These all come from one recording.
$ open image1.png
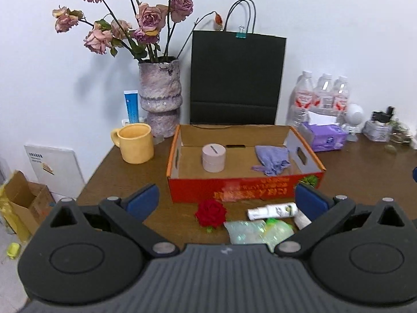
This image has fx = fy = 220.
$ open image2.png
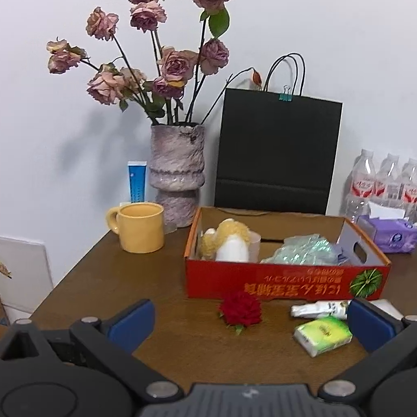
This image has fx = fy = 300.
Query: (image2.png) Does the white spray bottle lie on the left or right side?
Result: Right.
